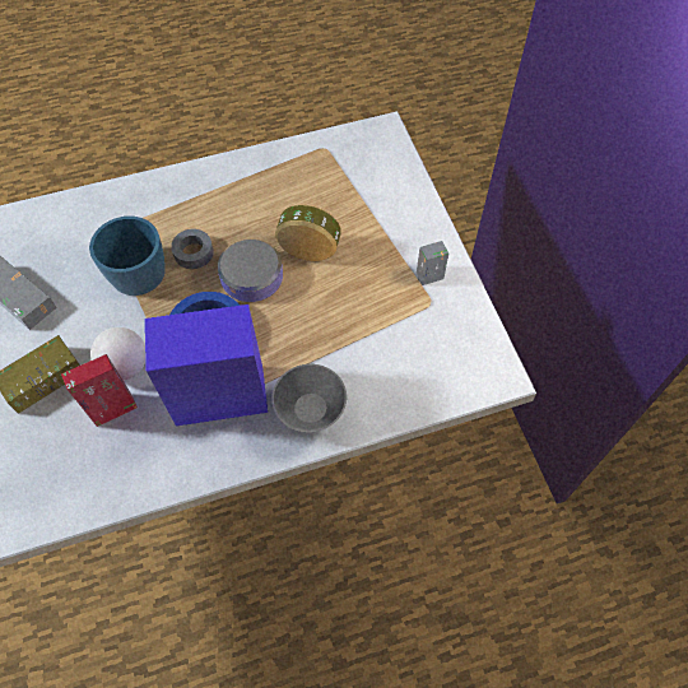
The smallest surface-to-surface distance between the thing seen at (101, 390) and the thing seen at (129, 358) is 0.3 inches.
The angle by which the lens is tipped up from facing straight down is 29 degrees.
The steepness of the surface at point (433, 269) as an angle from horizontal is 90 degrees.
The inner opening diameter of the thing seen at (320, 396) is 3.4 inches.
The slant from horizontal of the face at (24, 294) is 0 degrees.
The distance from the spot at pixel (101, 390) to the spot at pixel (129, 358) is 2.4 inches.
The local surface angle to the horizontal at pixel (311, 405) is 0 degrees.
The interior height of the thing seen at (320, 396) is 1.3 inches.
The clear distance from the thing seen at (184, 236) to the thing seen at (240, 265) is 0.9 inches.
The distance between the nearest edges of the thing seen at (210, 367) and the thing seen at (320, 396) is 0.3 inches.
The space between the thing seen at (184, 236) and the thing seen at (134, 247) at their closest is 0.5 inches.
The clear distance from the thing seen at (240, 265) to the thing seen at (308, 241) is 0.3 inches.
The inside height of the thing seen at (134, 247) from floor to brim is 2.6 inches.
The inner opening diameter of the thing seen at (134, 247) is 3.2 inches.
